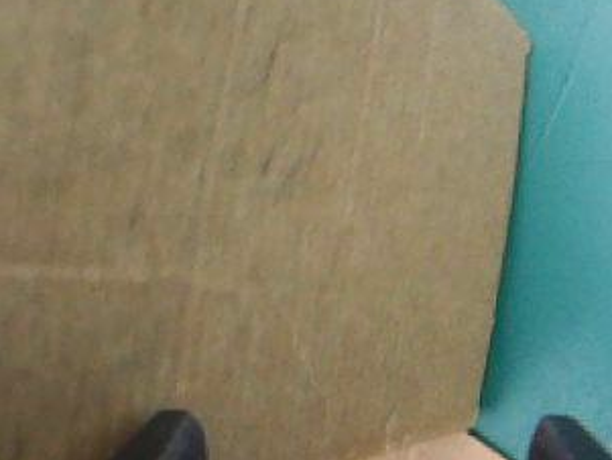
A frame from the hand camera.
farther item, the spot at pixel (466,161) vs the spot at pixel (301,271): the spot at pixel (466,161)
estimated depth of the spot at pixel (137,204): 0.117 m
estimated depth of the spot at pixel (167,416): 0.117 m
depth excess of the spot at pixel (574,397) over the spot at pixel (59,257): 0.137 m
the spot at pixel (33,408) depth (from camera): 0.107 m
